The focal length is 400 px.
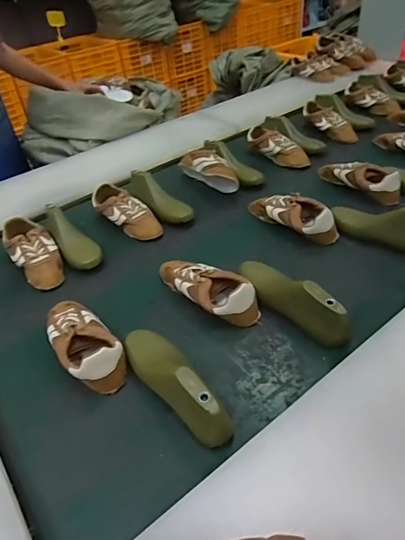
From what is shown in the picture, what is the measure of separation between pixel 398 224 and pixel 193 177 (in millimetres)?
589

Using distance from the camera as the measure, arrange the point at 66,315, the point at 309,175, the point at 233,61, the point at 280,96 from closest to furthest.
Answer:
the point at 66,315
the point at 309,175
the point at 280,96
the point at 233,61

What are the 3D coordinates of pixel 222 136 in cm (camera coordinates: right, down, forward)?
(6.7, -44.8, 135.0)

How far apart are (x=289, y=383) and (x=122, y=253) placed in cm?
51.1

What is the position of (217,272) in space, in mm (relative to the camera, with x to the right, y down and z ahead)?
(29, 5, 766)

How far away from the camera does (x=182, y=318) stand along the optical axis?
0.779m

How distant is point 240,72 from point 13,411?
5.569 ft

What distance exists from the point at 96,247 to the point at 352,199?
2.263 ft

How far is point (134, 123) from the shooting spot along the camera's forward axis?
4.722 ft

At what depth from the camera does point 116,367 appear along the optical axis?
2.186 ft

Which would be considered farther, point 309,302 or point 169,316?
point 169,316

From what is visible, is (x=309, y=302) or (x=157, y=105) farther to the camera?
(x=157, y=105)

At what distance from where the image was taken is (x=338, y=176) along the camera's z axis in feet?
3.512

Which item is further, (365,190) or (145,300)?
(365,190)

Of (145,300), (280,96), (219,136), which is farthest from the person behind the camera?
(280,96)

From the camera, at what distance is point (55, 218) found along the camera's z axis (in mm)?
970

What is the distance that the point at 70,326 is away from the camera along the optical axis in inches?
27.40

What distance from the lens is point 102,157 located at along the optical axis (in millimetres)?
1263

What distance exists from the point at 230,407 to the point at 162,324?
0.215 m

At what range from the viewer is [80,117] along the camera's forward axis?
4.572ft

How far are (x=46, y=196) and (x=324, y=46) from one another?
1451 mm

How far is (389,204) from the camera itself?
3.224 feet

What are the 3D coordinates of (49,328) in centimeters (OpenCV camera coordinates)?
(-27.7, 10.6, 72.6)
